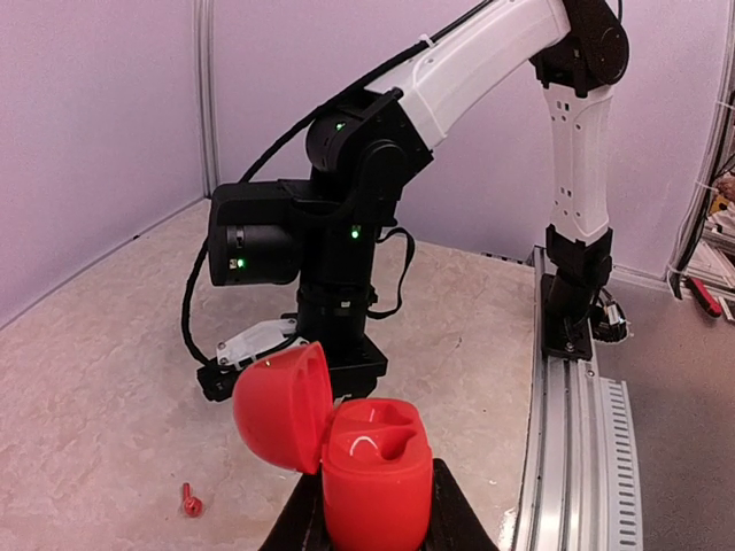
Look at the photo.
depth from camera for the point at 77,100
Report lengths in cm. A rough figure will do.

approximately 51 cm

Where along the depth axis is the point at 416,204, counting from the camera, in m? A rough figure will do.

approximately 0.79 m

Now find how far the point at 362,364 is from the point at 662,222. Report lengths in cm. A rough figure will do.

approximately 65 cm

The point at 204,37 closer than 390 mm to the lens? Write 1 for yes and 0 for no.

0

